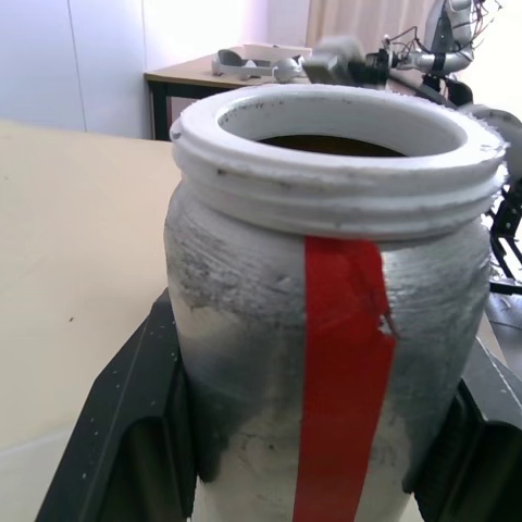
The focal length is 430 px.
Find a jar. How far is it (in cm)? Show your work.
Position in the image: (274, 408)
Opposite edges: (172, 303), (484, 303)
Size in pixels = 484 - 172 = 312 px
Real size ≈ 4.4 cm
Depth = focal length × real size / size in pixels = 430 × 4.4 / 312 = 6.1 cm
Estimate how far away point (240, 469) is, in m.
0.064
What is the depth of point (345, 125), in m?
0.068
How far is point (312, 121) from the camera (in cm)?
6.8
